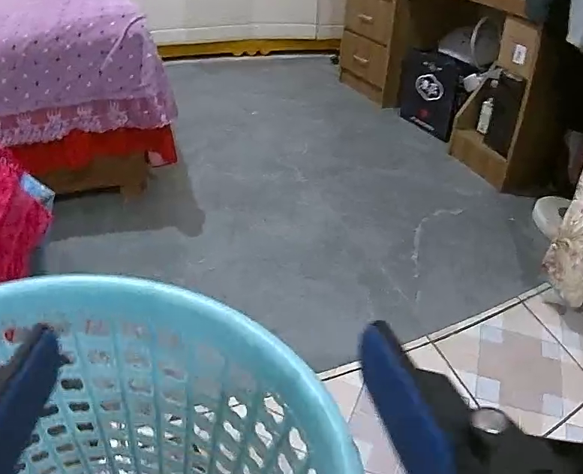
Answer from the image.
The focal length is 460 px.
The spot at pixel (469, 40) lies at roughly 161 centimetres from the camera.
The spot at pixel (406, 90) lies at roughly 183 centimetres from the camera.
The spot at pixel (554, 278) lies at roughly 95 centimetres from the camera.
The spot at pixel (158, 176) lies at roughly 131 centimetres from the camera.
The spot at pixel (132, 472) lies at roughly 32 centimetres from the camera.
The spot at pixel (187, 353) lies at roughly 24 centimetres from the camera.
